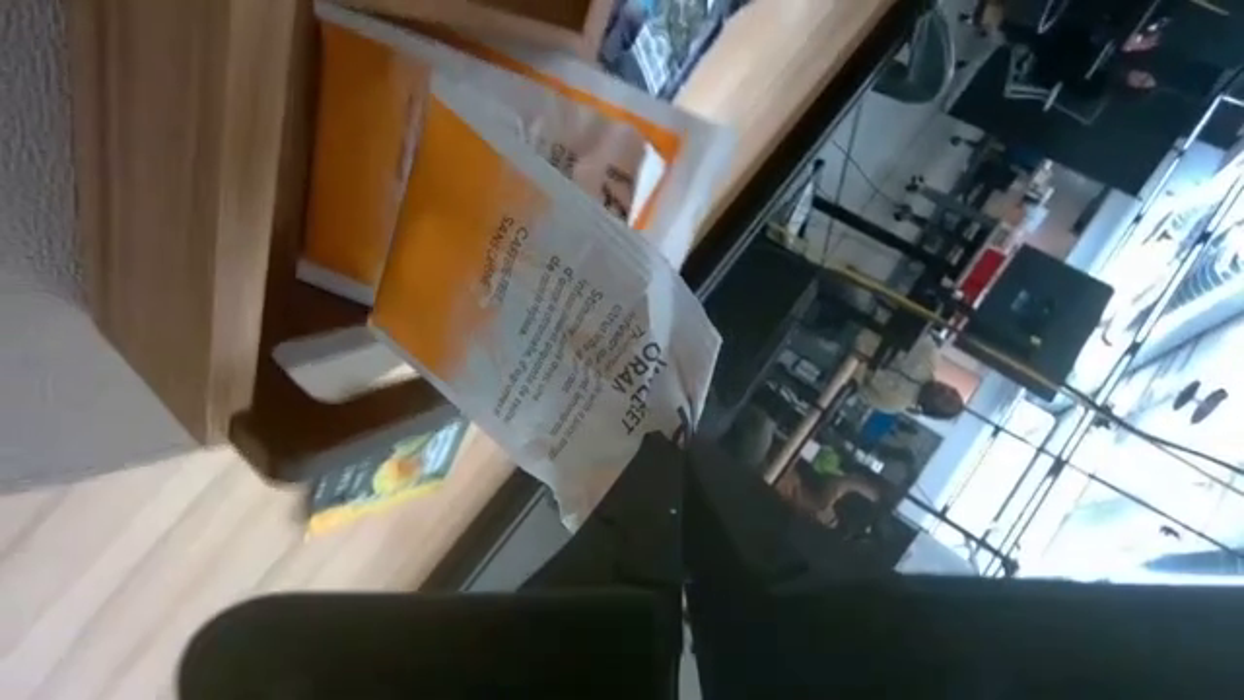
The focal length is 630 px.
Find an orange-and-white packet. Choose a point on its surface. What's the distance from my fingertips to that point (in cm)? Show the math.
Where the fingertips would meet: at (677, 461), depth ≈ 10.9 cm
Orange-and-white packet: at (537, 310), depth ≈ 10.4 cm
Ahead = object depth - fingertip depth = 10.4 - 10.9 = -0.5 cm
Right of the fingertips ≈ -2.4 cm
Down from the fingertips ≈ -2.6 cm
Total distance = √(ahead² + right² + down²) = √((-0.5)² + (-2.4)² + (-2.6)²) = 3.6 cm
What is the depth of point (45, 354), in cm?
13.0
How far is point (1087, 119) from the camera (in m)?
3.553
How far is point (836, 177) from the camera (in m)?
3.438
